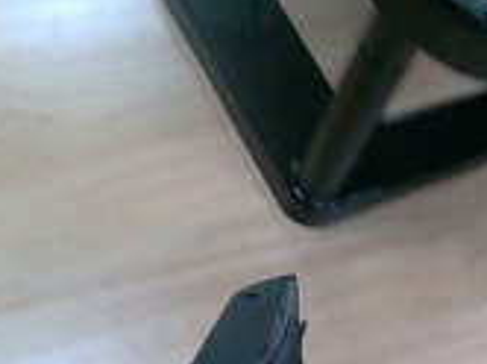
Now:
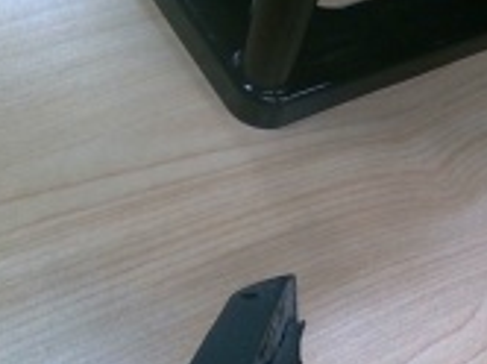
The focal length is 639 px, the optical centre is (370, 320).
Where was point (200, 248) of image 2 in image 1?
hidden
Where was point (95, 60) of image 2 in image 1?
[170, 160]
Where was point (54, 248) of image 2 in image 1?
[127, 331]
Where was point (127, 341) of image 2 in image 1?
out of view
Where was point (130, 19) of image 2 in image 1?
[202, 123]
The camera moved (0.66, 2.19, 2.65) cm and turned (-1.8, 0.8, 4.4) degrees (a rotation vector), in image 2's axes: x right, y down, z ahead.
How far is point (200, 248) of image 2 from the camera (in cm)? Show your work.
Same point in image 1: hidden, so can't triangulate
Depth by eye ≈ 18.1 cm
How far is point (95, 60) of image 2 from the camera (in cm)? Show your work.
Same point in image 1: (170, 160)
Lens distortion: small
Without the rotation = (170, 160) rotated by (1.8, -0.8, -4.4) degrees = (146, 154)
Disparity in y = 154 - 60 = 94 px
Pixels from centre = 154 - 320 = -166 px
Depth = (focal length × move down - pixels from centre × move ahead) / disparity = (639 × 2.19 - (-166) × 2.65) / 94 = (1399.41 - (-439.9)) / 94 = 1839.31 / 94 = 19.6 cm
